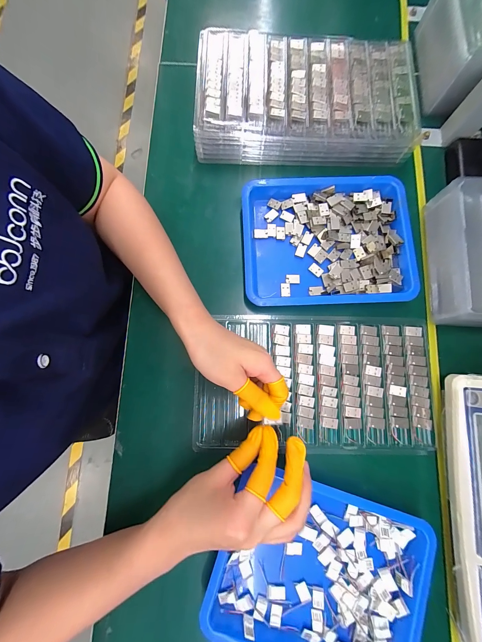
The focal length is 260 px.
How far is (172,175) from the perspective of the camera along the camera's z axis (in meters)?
0.373

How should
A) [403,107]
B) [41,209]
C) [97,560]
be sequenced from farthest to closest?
[403,107], [97,560], [41,209]

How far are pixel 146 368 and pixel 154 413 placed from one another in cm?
5.8

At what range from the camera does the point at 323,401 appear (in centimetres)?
31.5

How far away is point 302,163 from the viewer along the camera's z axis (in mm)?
377

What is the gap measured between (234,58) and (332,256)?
324 mm

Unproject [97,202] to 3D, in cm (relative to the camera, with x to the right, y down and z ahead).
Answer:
(-15.0, -12.5, 27.1)

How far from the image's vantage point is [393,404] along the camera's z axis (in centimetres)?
31.5

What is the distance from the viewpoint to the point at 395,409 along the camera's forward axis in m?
0.314

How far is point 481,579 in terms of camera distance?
0.845 ft

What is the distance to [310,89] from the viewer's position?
34.8 cm

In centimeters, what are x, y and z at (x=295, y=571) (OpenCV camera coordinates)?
(6.0, 27.8, 28.7)

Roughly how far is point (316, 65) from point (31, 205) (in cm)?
40.1

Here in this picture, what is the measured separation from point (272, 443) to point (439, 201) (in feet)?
1.194

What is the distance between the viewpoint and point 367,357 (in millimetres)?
325

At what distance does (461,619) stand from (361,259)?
1.323ft

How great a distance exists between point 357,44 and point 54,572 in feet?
2.351

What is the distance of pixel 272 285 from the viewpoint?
1.152 feet

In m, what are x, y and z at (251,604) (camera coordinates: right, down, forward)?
(0.011, 0.308, 0.280)

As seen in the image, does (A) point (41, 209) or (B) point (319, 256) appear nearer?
(A) point (41, 209)

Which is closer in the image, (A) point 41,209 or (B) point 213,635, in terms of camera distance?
(A) point 41,209

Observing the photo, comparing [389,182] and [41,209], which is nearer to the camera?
[41,209]

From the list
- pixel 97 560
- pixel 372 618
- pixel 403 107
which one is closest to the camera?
pixel 97 560
